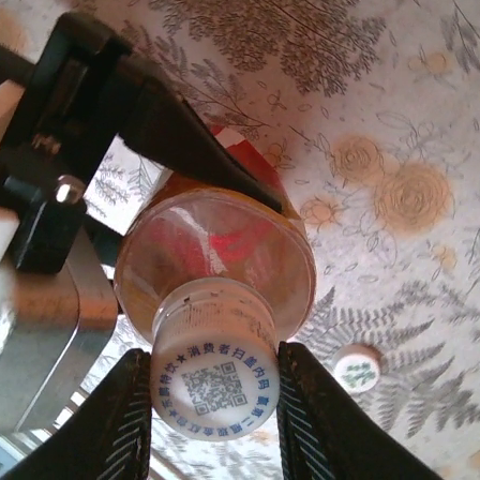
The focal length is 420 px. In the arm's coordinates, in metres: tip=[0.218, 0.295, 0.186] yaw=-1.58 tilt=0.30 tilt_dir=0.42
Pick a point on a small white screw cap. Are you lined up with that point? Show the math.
Small white screw cap: at (214, 379)
Where the gripper would land: (212, 366)
Offset right in the image ≈ 0.001 m
Offset up in the image ≈ 0.000 m
Image right, in the arm's axes = (cos(yaw), sin(yaw)) = (cos(-1.58), sin(-1.58)) = (-0.009, -1.000)
Image up, in the arm's axes = (-sin(yaw), cos(yaw)) = (1.000, -0.009)
Move = offset right × image right + offset up × image up = 0.001 × (-0.009, -1.000) + 0.000 × (1.000, -0.009) = (0.000, -0.001) m
Goal = tip + move = (0.218, 0.295) + (0.000, -0.001) = (0.218, 0.294) m
Length of the move = √(0.000² + (-0.001)²) = 0.001 m
Lined up (within 0.02 m)? 0.001 < 0.02, so yes
